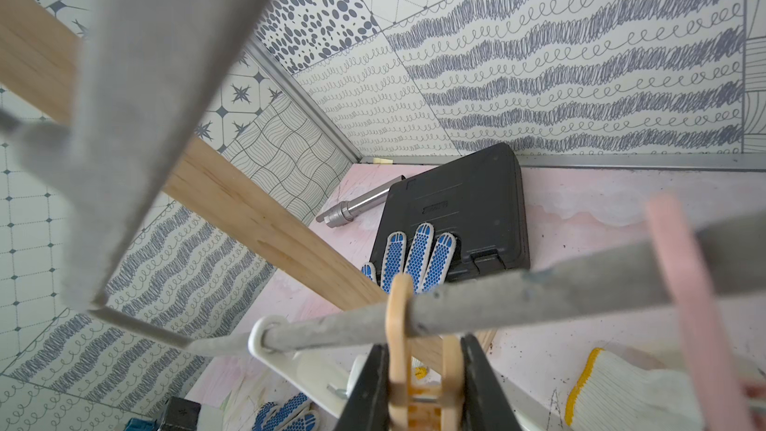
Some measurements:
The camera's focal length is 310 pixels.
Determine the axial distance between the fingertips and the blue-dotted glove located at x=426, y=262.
26.6 cm.
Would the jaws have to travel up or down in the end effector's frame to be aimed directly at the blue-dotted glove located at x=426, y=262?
Down.
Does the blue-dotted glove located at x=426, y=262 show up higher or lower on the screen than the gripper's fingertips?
Higher.
